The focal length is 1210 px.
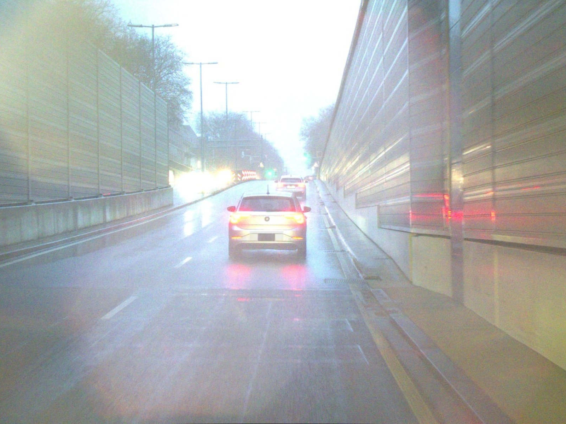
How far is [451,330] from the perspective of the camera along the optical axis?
1319 cm

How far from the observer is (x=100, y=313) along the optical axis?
14.9 meters

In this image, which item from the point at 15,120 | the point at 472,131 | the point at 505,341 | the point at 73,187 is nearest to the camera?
the point at 505,341

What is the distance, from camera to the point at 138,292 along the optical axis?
17.9m

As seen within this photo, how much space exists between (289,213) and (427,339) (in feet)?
42.3

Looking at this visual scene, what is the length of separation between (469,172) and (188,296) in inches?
174

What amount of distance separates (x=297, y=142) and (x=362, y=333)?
12.5m

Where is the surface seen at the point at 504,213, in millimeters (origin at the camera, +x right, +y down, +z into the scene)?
(2366, 12, 12972)

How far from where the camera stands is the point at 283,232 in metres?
25.2

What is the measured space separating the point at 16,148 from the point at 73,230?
5.47 meters

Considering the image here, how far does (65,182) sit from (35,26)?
4940 mm

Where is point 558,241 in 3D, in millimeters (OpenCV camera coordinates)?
(2353, 252, 10374)

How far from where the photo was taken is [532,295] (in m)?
11.4

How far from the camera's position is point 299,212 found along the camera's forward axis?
2537 centimetres

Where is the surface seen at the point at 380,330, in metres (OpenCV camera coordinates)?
(1.09, 1.32, 13.63)

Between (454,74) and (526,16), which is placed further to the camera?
(454,74)

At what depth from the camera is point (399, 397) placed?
30.0 feet

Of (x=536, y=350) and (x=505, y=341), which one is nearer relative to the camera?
(x=536, y=350)

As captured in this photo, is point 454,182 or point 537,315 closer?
point 537,315

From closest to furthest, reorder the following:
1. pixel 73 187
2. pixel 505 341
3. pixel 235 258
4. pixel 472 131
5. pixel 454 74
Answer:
pixel 505 341 → pixel 472 131 → pixel 454 74 → pixel 235 258 → pixel 73 187

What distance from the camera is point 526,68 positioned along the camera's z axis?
11.6 metres

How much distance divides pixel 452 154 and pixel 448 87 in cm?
95

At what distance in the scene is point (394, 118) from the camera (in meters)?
25.4
